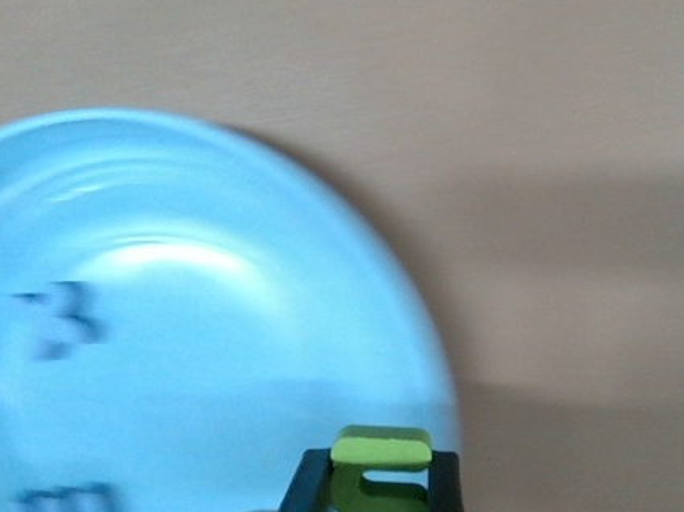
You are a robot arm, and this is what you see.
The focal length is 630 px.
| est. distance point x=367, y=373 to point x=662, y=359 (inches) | 3.7 |
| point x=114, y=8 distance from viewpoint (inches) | 8.4 |
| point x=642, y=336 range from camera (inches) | 7.4 |
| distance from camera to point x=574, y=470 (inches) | 7.8 |
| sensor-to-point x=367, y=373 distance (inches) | 7.9 |
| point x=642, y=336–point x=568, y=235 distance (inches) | 1.6 |
